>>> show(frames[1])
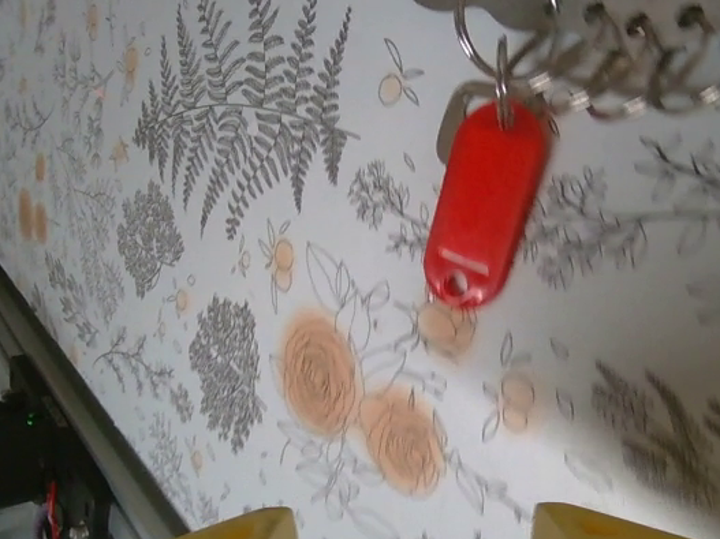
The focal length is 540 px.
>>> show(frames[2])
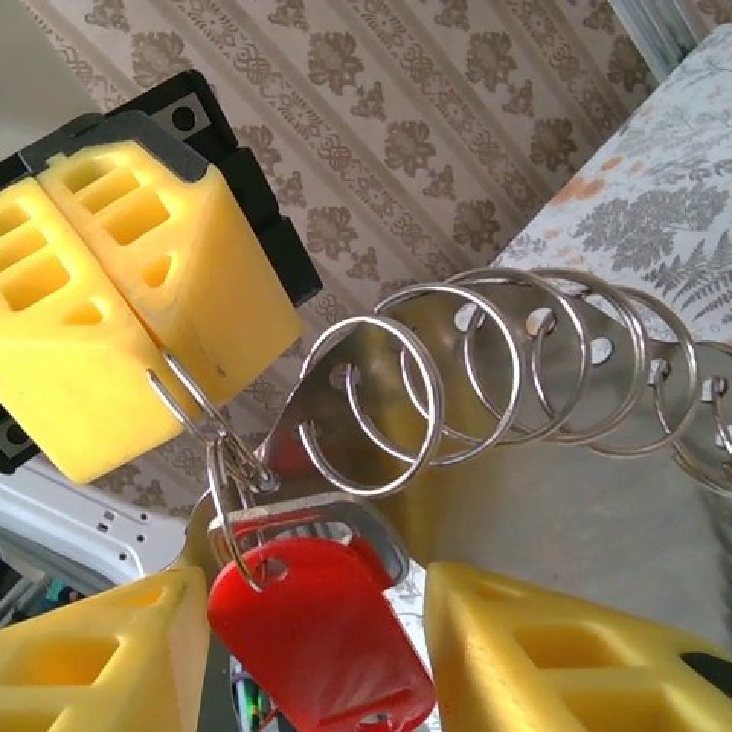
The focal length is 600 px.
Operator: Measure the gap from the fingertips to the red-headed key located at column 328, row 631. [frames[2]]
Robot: 0.7 centimeters
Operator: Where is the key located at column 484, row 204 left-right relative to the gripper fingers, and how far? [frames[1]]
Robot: Right 1.6 centimeters
